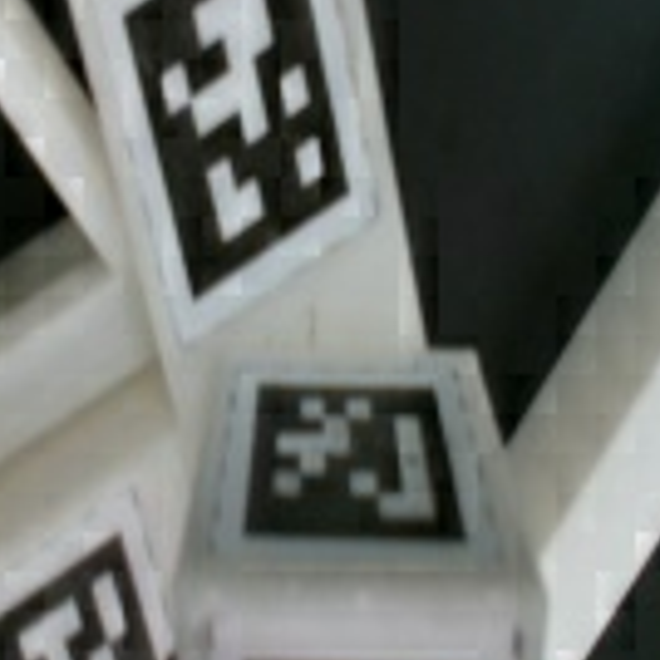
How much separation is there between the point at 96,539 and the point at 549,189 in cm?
13.9

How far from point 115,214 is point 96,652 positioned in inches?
1.26

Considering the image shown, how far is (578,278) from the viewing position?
0.207 m

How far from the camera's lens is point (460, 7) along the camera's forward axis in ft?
0.620

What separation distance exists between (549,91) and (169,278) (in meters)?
0.129

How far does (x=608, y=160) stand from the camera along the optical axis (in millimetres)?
201

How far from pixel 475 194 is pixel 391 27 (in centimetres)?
3.3

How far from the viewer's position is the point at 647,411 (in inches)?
7.22

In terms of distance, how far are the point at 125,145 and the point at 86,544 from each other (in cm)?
2.9

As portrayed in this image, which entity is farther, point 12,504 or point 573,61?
point 573,61

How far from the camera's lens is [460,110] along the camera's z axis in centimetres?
19.4

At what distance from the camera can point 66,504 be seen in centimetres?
9.6

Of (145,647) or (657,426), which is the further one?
(657,426)

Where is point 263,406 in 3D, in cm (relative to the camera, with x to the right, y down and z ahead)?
(-0.7, 0.4, 7.9)

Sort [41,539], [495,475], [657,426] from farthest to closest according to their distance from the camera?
[657,426] → [41,539] → [495,475]

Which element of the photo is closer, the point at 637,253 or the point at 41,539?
the point at 41,539

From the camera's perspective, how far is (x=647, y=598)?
8.75 inches

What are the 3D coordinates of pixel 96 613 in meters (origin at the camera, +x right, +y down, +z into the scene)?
(-0.030, 0.020, 0.098)

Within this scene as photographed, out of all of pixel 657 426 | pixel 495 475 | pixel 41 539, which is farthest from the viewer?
pixel 657 426

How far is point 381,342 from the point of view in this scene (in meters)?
0.102

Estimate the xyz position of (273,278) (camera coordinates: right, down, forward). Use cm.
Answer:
(-0.7, -0.4, 9.7)

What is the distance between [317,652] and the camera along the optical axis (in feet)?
0.205
